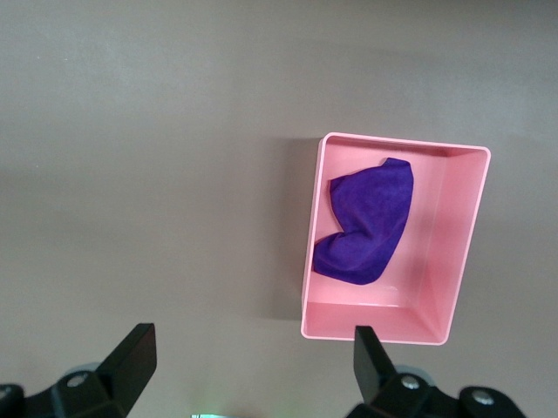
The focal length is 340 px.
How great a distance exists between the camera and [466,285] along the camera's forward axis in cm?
63.0

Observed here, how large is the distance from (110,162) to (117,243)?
0.141 metres

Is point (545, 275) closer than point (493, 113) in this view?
No

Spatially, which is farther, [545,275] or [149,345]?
[545,275]

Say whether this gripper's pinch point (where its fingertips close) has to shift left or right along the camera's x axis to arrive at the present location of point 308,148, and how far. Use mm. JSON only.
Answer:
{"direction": "right", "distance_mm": 56}

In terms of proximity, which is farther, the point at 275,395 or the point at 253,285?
the point at 275,395

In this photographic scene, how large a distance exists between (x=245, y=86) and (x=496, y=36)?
405 mm

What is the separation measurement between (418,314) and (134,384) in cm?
58.9

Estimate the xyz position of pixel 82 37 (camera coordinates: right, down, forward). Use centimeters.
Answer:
(-30.4, -26.4, 51.1)

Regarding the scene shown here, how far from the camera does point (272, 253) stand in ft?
1.980

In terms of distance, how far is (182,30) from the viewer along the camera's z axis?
0.512 m

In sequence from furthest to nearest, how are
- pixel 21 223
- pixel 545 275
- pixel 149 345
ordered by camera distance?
pixel 545 275
pixel 21 223
pixel 149 345

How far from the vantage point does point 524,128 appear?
56.4cm

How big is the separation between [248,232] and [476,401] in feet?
1.677

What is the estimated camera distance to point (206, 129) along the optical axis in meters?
0.547

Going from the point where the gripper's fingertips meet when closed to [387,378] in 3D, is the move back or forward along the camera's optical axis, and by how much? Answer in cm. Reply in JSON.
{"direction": "back", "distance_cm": 5.2}

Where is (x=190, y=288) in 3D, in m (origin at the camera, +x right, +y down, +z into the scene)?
(-0.165, 0.143, 0.614)

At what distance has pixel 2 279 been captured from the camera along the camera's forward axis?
598mm

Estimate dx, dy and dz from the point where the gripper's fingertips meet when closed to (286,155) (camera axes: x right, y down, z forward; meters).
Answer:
(0.020, -0.151, 0.399)

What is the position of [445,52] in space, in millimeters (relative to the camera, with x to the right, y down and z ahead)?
(261, -251, 532)

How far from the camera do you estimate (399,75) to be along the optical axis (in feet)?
1.764

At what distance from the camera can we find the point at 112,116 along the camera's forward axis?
53.8cm

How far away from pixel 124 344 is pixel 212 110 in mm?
466

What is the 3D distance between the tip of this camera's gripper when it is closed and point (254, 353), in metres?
0.536

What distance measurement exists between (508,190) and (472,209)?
154 millimetres

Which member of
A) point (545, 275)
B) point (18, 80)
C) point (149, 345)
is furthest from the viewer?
point (545, 275)

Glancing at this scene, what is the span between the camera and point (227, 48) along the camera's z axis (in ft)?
1.707
